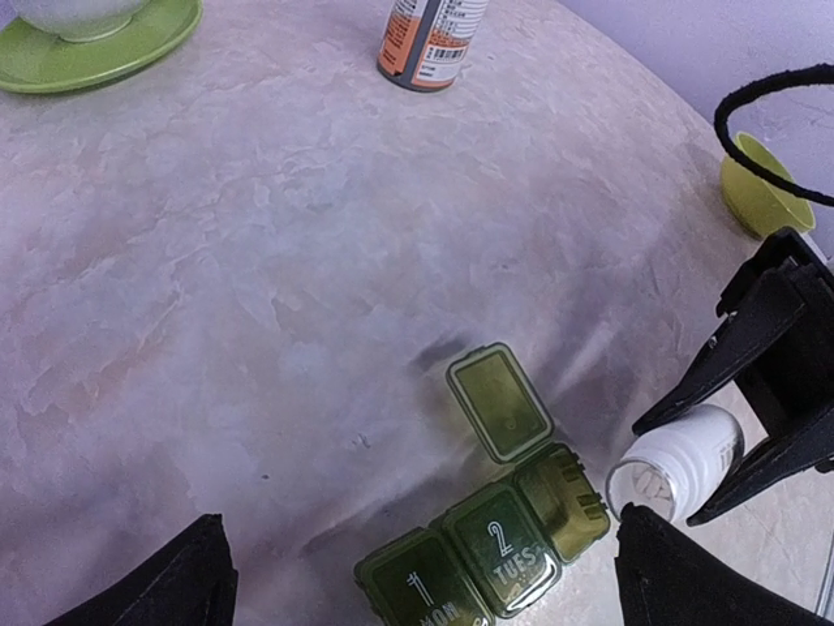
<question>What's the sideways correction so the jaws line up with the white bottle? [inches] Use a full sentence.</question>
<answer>The lateral shift required before the jaws line up with the white bottle is 2.9 inches to the right.</answer>
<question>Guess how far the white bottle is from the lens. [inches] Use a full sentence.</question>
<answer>The z-distance from the camera to the white bottle is 4.5 inches.</answer>
